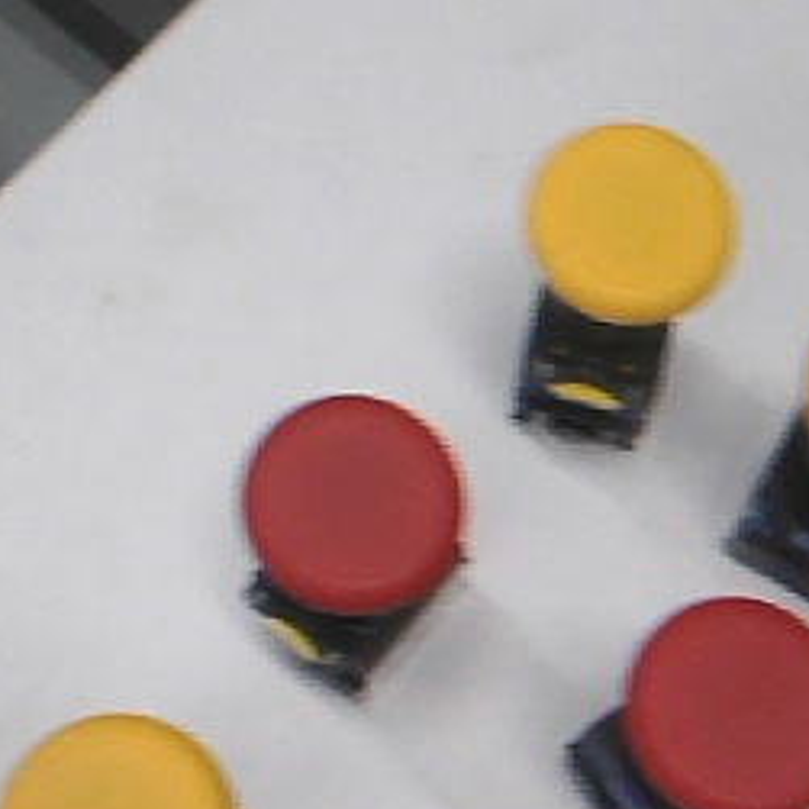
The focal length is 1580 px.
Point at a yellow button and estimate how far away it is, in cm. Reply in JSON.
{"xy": [630, 211], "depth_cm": 28.0}
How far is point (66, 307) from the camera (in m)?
0.349
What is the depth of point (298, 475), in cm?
26.4
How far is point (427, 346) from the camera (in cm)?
35.2
